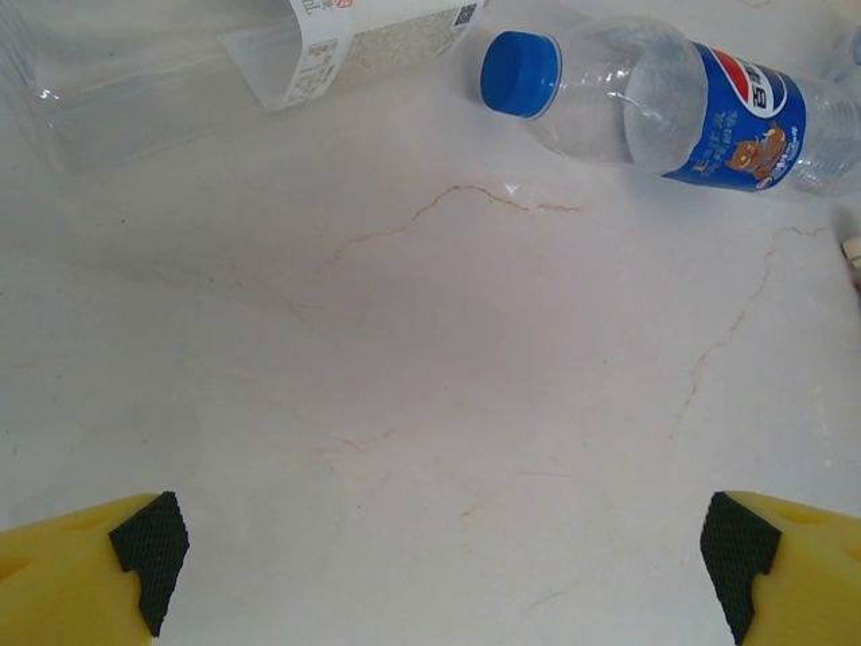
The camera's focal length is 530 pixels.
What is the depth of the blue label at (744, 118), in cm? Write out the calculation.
Actual span ≈ 5.7 cm
Opposite edges: (728, 187), (757, 65)
Span in the image = √((757 − 728)² + (187 − 65)²) = 125 px
Depth = focal length × actual span ÷ span in the image = 530 × 5.7 ÷ 125 = 24.2 cm
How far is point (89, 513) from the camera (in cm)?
8.5
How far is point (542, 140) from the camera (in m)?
0.243
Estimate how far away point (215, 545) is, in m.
0.153
